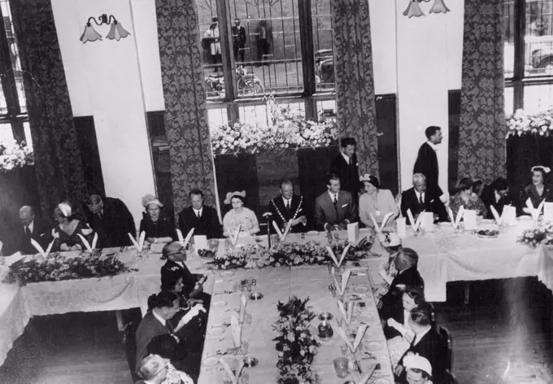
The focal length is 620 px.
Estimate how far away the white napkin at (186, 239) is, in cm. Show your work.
Edges: (194, 228), (181, 245)
True span ≈ 23.4 cm
Span in pixels = √((194 − 181)² + (245 − 228)²) = 21 px
Depth = focal length × true span / span in pixels = 620 × 23.4 / 21 = 690.9 cm
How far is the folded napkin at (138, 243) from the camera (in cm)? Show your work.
Edges: (140, 233), (140, 252)
True span ≈ 19.6 cm
Span in pixels = 252 − 233 = 19 px
Depth = focal length × true span / span in pixels = 620 × 19.6 / 19 = 639.6 cm
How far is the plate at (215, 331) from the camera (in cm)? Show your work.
Edges: (206, 332), (225, 330)
True span ≈ 14.8 cm
Span in pixels = √((225 − 206)² + (332 − 330)²) = 19 px
Depth = focal length × true span / span in pixels = 620 × 14.8 / 19 = 482.9 cm
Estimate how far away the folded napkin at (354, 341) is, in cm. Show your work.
Edges: (335, 327), (367, 327)
True span ≈ 22.9 cm
Span in pixels = 367 − 335 = 32 px
Depth = focal length × true span / span in pixels = 620 × 22.9 / 32 = 443.7 cm
